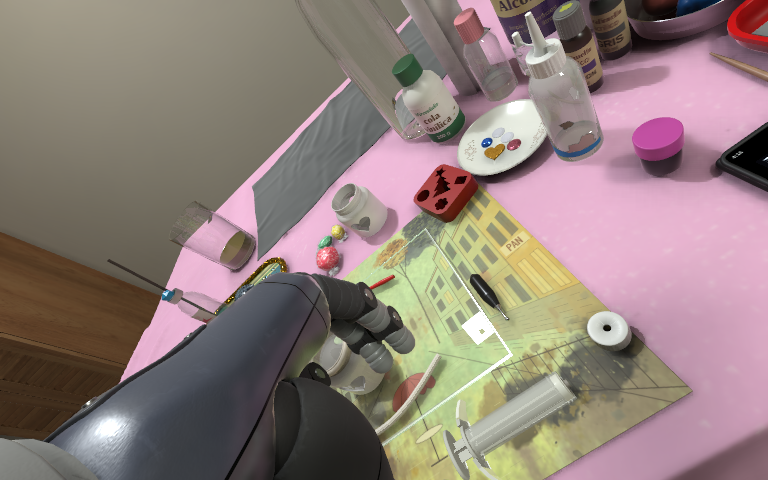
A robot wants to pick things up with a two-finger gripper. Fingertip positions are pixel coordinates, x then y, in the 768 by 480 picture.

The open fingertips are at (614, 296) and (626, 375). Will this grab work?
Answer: Yes

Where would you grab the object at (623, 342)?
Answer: [[577, 346], [644, 321]]

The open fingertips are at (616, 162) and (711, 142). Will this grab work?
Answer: Yes

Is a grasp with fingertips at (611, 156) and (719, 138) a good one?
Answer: Yes

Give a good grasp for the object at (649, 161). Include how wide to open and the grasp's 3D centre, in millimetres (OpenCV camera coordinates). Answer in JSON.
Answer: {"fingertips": [[622, 165], [704, 147]], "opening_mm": 54, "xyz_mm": [227, -68, 295]}

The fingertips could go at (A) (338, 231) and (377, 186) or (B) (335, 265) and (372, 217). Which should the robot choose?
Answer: A

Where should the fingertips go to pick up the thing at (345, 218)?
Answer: [[344, 235], [381, 190]]

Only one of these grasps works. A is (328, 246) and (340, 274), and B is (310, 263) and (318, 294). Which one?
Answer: A

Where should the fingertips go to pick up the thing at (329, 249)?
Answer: [[317, 275], [343, 244]]

